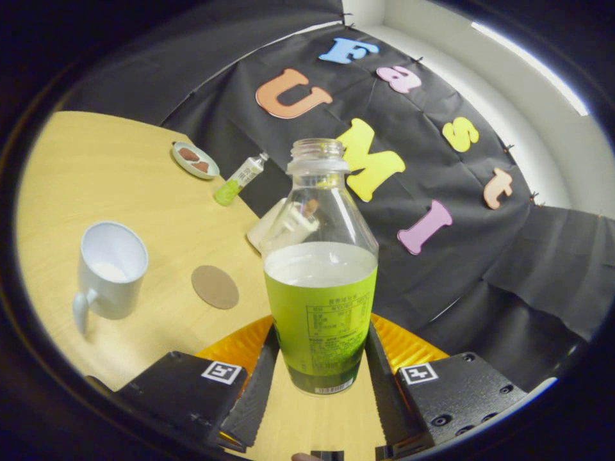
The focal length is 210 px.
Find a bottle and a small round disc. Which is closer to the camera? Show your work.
Bottle: pixel (320, 263), depth ≈ 9.3 cm
Small round disc: pixel (214, 287), depth ≈ 33.4 cm
Comparison: 9.3 < 33.4
Closer to the camera: bottle
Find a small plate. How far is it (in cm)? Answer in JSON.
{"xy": [183, 149], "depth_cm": 56.1}
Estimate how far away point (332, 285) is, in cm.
9.1
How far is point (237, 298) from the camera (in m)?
0.361
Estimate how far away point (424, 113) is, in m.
0.726
